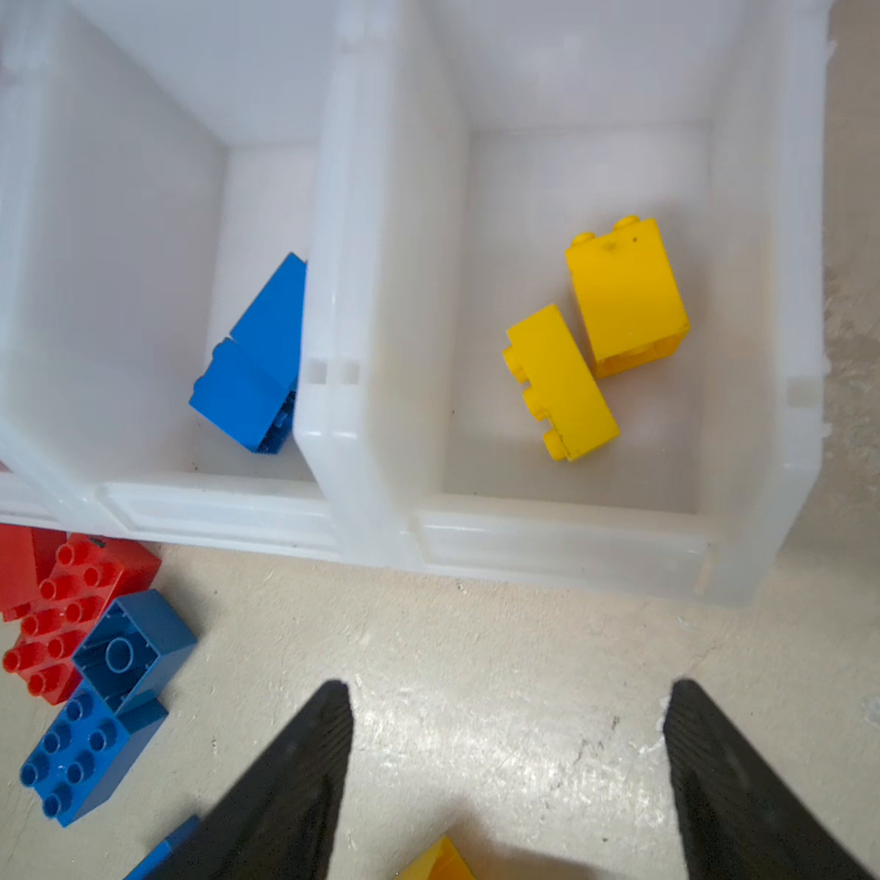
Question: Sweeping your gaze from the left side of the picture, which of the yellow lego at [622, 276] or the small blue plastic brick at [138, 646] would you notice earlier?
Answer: the small blue plastic brick

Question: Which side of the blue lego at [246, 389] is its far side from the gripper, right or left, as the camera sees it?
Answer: left

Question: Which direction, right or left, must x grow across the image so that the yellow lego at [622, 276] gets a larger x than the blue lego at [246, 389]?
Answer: right

